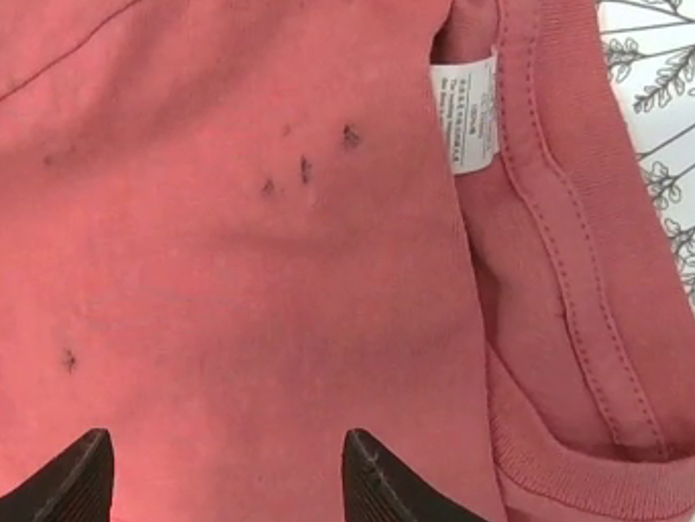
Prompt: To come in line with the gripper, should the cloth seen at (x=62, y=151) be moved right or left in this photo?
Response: right

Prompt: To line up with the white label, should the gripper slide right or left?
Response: right

